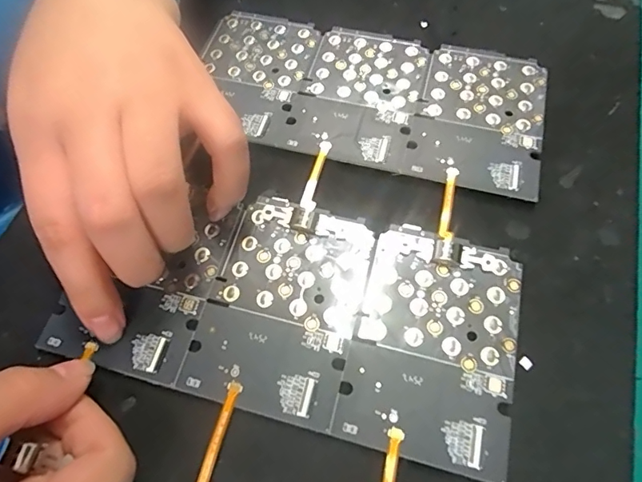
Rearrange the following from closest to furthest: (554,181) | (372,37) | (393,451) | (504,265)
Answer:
(393,451) → (504,265) → (554,181) → (372,37)

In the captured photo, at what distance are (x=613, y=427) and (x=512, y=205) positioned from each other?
0.084 m

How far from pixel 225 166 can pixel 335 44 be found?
109 mm

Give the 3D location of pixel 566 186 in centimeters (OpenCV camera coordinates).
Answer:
(10.4, -2.3, 19.7)

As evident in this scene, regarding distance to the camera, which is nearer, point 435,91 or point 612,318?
point 612,318

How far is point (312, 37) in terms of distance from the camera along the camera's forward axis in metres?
0.234

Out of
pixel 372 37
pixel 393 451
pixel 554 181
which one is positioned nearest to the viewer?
pixel 393 451

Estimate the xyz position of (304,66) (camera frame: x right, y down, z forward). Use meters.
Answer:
(-0.008, -0.087, 0.226)

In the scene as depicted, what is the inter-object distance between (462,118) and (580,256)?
0.250ft

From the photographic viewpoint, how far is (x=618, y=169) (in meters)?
0.198

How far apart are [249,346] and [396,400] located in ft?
0.178

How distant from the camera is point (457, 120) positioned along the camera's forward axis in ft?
0.682

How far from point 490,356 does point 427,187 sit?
0.072 m

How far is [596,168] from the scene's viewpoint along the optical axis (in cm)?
19.9

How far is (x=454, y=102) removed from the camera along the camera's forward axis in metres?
0.213

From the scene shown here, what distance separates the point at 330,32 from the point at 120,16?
106mm

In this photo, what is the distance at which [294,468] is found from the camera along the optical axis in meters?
0.158

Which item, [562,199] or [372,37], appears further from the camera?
[372,37]

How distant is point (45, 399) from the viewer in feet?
0.473

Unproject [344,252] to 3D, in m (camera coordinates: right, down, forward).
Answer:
(0.009, 0.004, 0.183)

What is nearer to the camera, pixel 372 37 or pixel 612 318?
pixel 612 318

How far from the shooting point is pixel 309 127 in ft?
0.687

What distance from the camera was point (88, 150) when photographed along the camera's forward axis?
0.143 m
